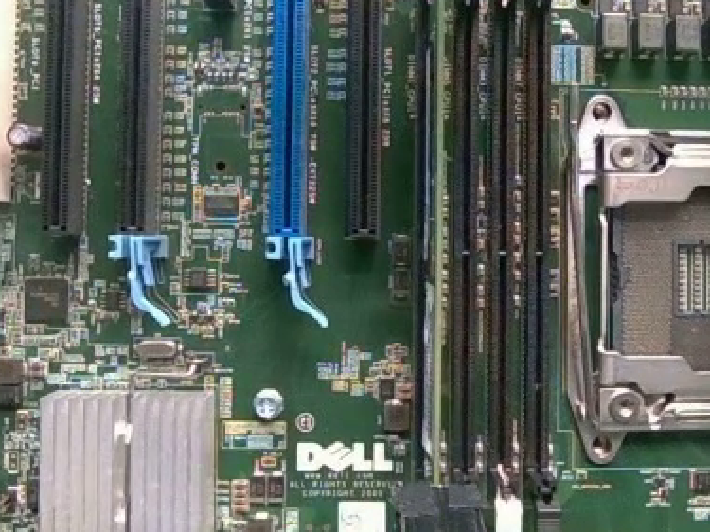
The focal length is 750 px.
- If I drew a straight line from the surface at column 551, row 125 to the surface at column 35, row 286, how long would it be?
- About 15.1 centimetres.
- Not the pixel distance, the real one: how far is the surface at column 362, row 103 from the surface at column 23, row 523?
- About 14.8 centimetres.
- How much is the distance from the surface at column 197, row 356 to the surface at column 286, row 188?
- About 5.3 centimetres.
